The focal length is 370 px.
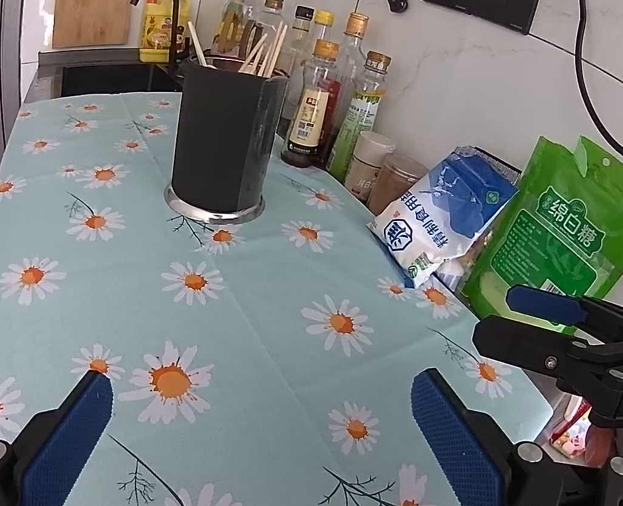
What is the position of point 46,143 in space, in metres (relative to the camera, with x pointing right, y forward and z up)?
(-0.396, 0.447, 0.175)

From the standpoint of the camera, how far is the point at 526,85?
35.9 cm

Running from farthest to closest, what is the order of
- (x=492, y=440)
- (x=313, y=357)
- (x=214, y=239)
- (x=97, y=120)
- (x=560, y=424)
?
(x=560, y=424), (x=97, y=120), (x=214, y=239), (x=313, y=357), (x=492, y=440)

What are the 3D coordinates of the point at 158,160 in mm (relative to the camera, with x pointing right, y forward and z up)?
(-210, 482, 133)

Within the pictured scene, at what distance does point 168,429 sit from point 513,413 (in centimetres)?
30.1

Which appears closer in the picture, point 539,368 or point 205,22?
point 539,368

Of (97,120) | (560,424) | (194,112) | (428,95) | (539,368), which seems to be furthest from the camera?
(560,424)

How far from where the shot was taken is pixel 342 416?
25.2 centimetres

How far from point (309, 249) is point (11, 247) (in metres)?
0.31

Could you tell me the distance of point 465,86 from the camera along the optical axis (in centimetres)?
42.8

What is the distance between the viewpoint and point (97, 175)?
41.1cm

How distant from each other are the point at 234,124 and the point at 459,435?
330 mm

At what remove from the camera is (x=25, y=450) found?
0.05 m

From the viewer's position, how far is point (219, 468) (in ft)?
0.64

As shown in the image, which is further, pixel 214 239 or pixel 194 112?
pixel 214 239

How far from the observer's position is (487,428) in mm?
78

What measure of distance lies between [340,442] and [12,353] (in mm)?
246

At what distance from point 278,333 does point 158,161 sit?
32.2cm

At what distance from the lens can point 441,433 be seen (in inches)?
3.54

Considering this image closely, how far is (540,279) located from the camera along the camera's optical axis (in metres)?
0.34

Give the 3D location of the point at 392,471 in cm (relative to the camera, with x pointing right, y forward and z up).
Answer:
(6.0, 22.4, -15.0)

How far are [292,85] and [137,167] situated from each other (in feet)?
1.06

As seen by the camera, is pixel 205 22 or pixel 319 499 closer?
pixel 319 499
